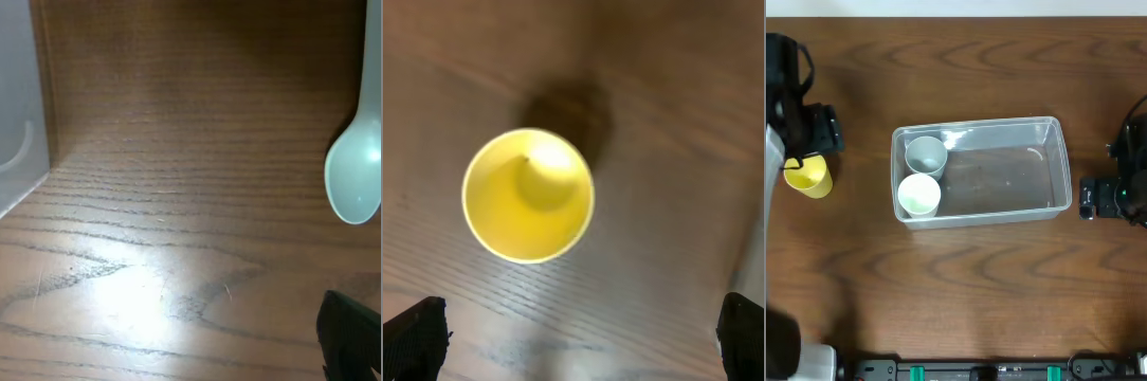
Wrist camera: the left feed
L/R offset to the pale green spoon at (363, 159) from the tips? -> 0.111 meters to the right
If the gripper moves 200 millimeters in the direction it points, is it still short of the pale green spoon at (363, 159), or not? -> no
